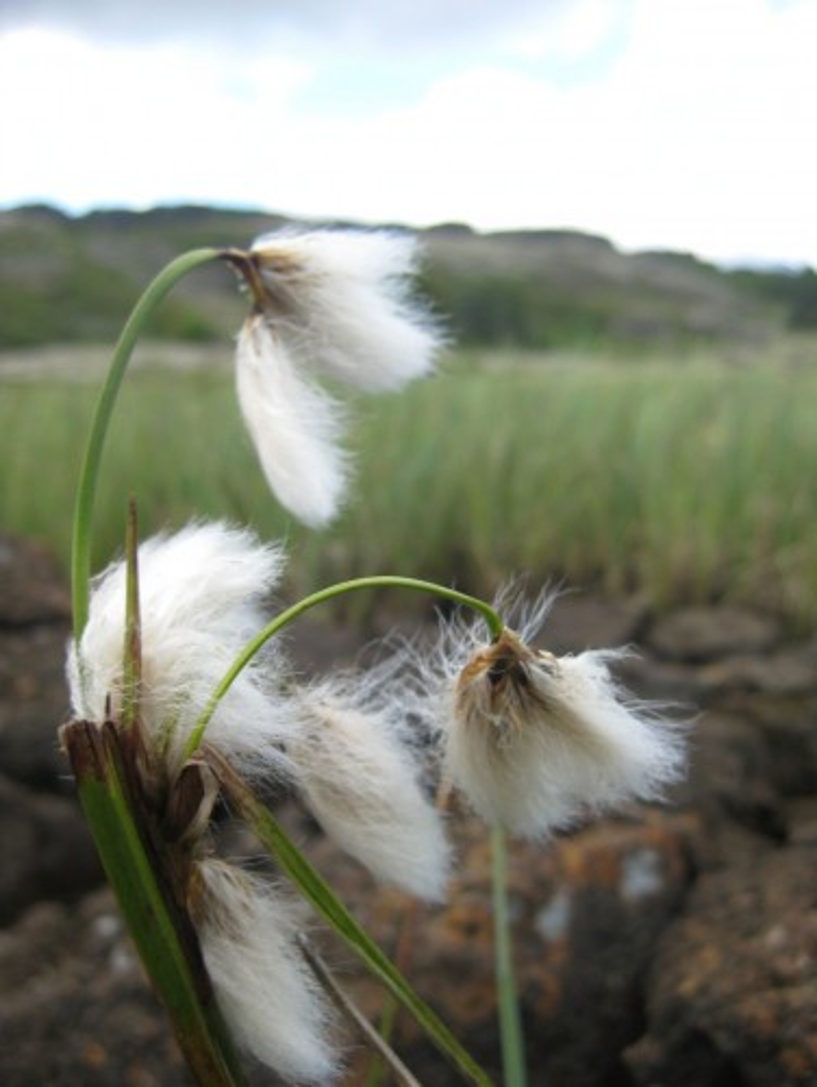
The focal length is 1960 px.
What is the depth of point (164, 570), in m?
0.228
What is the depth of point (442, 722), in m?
0.228
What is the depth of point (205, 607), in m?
0.225
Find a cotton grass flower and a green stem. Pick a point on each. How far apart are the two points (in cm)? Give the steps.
Cotton grass flower: at (324, 340), depth ~ 25.5 cm
Green stem: at (103, 425), depth ~ 21.8 cm
Offset in the image plane ~ 2.7 cm
Depth offset = 25.5 - 21.8 = 3.7 cm
Total distance = sqrt(offset in the image plane**2 + depth offset**2) = sqrt(2.7**2 + 3.7**2) = 4.6 cm
